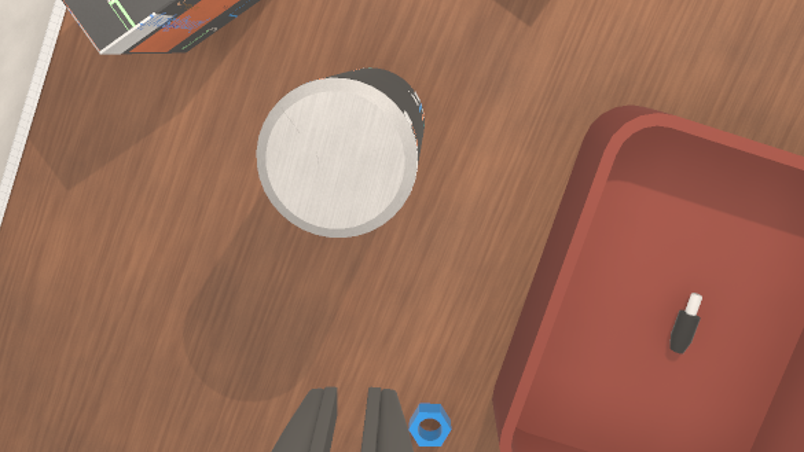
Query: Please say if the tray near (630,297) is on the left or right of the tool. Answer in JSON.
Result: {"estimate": "right"}
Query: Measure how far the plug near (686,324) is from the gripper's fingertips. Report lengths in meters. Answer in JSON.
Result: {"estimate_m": 0.282}
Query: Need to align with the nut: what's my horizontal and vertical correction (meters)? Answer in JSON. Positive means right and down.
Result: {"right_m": 0.018, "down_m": 0.144}
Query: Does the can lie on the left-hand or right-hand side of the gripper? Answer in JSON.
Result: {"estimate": "left"}
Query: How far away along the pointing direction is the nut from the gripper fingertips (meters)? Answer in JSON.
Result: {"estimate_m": 0.239}
